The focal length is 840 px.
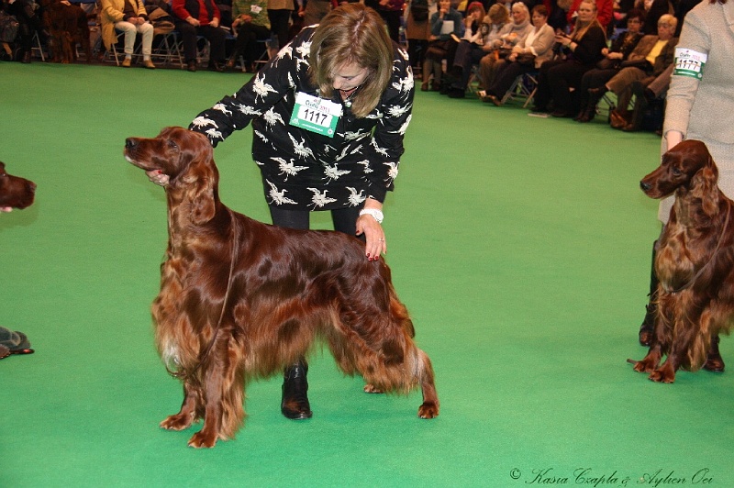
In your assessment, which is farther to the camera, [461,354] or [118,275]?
[118,275]

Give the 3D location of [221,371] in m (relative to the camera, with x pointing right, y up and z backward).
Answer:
(-0.49, -0.43, -2.82)

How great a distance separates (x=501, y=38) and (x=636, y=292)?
30.1 ft

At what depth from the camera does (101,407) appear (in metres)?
3.09

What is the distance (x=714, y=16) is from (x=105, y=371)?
9.86 feet

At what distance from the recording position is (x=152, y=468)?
270 cm

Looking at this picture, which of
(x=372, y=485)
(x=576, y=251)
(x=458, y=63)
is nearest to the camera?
(x=372, y=485)

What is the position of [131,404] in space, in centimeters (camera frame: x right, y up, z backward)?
(-88, -60, -314)

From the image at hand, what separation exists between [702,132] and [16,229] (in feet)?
12.7

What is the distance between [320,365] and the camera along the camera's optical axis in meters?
3.71

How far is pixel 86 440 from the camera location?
9.31ft

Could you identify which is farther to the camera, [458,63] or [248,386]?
[458,63]

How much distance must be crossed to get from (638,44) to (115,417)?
395 inches

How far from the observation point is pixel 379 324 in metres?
3.08

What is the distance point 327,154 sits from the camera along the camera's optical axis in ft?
10.5

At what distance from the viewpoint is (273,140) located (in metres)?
3.21

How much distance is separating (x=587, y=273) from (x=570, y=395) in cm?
173

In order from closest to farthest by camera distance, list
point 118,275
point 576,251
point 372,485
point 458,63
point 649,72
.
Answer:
point 372,485
point 118,275
point 576,251
point 649,72
point 458,63

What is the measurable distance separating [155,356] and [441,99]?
10.7 m

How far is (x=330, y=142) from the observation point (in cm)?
316

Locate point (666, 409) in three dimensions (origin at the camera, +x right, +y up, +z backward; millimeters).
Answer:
(1229, -679, -3443)

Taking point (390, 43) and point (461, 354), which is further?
point (461, 354)

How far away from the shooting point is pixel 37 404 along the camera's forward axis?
3051mm
